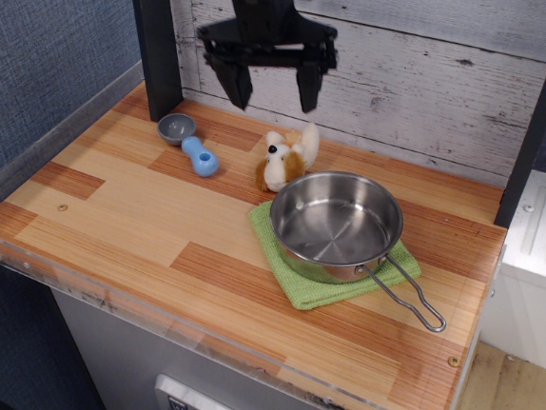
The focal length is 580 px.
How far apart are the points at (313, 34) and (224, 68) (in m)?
0.071
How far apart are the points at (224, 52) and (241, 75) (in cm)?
2.8
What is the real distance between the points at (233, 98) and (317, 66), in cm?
7.7
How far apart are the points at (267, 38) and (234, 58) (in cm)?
4.0
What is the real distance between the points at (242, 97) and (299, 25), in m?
0.076
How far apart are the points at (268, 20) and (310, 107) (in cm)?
8.0
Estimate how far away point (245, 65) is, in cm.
43.1
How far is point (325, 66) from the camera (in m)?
0.412
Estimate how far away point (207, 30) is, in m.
0.419
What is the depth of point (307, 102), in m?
0.435
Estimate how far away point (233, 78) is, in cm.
43.2
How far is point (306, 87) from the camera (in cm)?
42.2
